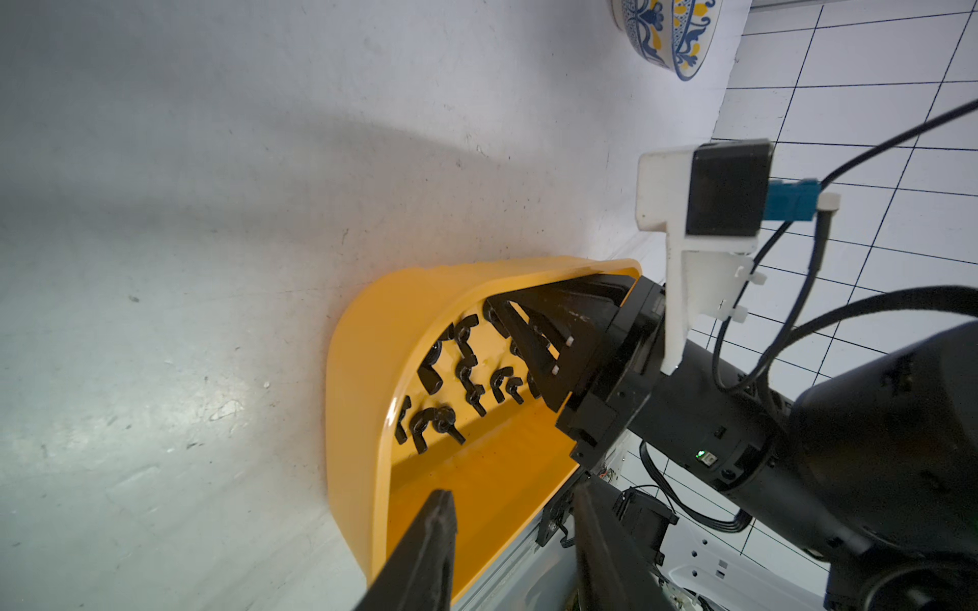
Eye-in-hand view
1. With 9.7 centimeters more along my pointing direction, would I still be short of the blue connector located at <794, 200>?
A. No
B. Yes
A
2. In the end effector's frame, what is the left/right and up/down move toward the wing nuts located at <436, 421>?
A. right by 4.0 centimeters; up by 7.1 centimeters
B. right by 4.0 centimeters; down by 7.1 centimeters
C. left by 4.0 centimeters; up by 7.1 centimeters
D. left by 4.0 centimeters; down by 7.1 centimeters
D
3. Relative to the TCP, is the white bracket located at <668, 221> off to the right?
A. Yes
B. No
A
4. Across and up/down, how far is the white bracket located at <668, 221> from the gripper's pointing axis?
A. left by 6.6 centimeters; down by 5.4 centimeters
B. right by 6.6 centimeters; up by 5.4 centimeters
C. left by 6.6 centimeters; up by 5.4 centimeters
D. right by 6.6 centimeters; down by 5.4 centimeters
B
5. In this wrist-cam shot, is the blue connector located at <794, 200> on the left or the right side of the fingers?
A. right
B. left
A
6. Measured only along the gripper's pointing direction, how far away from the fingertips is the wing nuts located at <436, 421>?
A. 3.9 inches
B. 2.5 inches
A
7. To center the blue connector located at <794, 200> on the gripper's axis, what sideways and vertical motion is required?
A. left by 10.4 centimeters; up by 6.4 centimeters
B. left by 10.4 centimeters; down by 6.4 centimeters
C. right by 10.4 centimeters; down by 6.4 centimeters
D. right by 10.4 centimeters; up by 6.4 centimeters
D
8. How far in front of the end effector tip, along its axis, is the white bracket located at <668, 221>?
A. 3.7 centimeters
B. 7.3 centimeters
B
